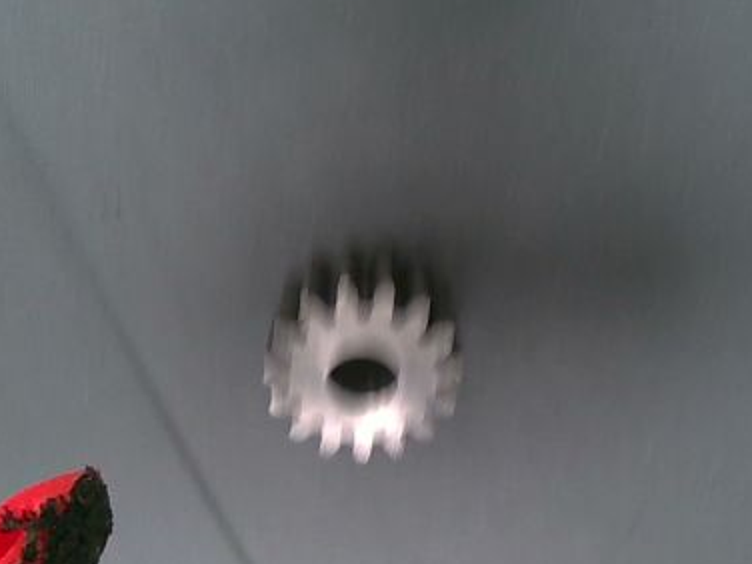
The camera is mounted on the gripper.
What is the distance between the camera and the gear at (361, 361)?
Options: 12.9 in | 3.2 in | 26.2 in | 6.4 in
6.4 in

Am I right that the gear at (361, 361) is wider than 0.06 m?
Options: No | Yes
No

